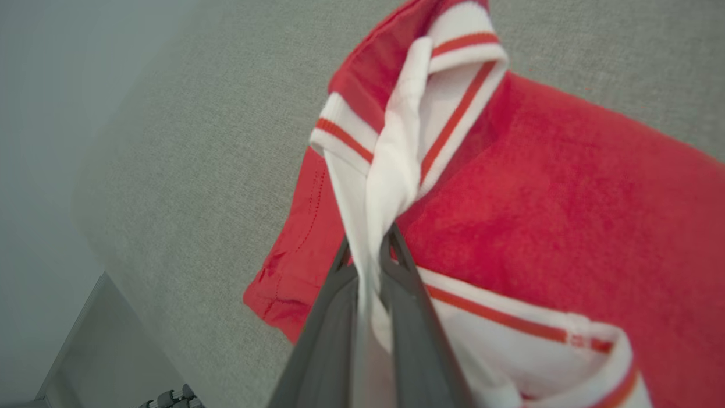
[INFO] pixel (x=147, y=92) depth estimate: 0.34 metres
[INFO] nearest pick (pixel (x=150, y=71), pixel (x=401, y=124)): pixel (x=401, y=124)
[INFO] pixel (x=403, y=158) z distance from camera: 0.09 metres
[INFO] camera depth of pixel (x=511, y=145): 0.14 metres
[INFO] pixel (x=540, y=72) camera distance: 0.16 metres
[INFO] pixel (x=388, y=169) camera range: 0.09 metres
